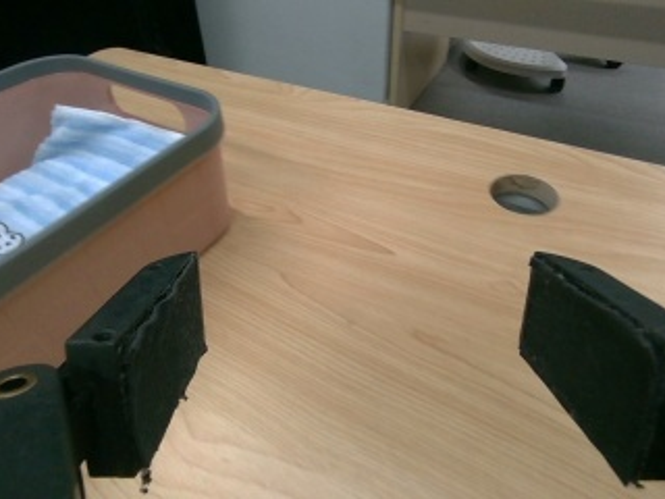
The picture puts the towel located at (9, 223) at a depth of 11.6 inches.
The estimated distance from the spot at pixel (495, 473) to the tub located at (123, 227) is 8.4 inches.
Taking depth into account, the spot at pixel (242, 63) and the towel located at (9, 223) are 55.9 inches apart.
Weighing the tub located at (123, 227) against the spot at pixel (235, 67) for camera distance, the nearer is the tub located at (123, 227).
A straight line from the spot at pixel (235, 67) to the spot at pixel (161, 175) would be 59.0 inches long.
The depth at the spot at pixel (533, 414) is 8.7 inches.
Comparing how far the spot at pixel (161, 175) and the spot at pixel (541, 115) are from the camera, the farther is the spot at pixel (541, 115).
